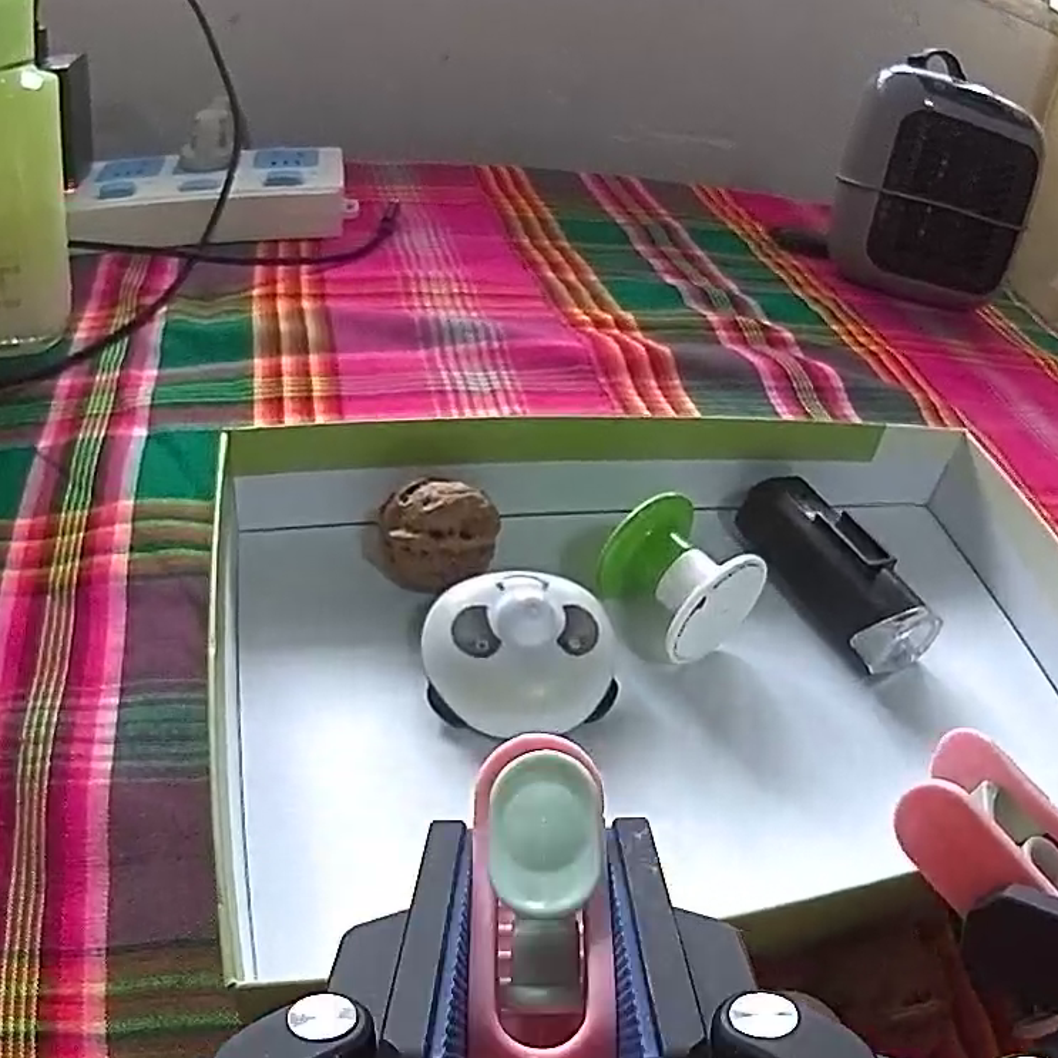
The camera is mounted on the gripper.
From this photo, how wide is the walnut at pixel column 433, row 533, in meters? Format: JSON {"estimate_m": 0.032}
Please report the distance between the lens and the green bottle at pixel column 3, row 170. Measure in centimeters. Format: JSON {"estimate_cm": 23.6}
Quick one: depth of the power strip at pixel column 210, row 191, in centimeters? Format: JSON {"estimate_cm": 35.5}
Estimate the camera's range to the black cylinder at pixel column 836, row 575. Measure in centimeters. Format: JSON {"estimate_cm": 23.3}
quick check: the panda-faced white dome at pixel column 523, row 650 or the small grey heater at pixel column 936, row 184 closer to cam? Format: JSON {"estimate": "panda-faced white dome"}
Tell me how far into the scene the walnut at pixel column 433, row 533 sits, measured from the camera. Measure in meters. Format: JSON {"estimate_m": 0.213}
